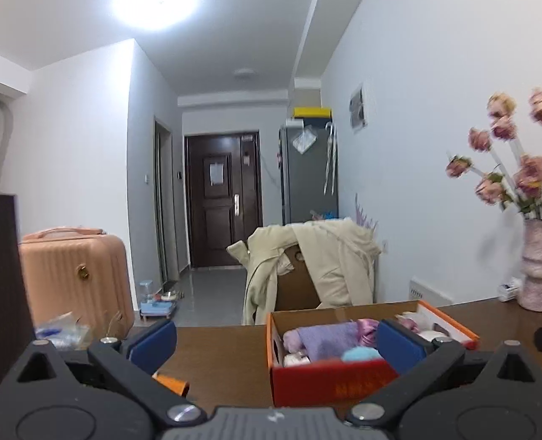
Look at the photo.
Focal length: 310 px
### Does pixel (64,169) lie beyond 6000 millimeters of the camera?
No

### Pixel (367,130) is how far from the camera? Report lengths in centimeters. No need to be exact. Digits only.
220

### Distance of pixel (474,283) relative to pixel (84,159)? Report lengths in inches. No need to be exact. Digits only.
122

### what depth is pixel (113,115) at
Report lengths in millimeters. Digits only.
2579

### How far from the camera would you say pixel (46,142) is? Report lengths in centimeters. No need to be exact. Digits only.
254

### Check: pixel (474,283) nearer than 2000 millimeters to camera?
Yes

